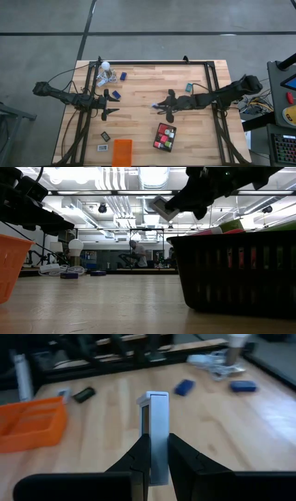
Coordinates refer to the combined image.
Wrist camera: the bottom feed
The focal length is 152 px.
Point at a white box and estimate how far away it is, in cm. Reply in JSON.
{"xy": [156, 427], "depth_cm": 10.3}
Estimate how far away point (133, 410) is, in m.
0.391
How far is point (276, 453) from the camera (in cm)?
27.3
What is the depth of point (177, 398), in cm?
41.1
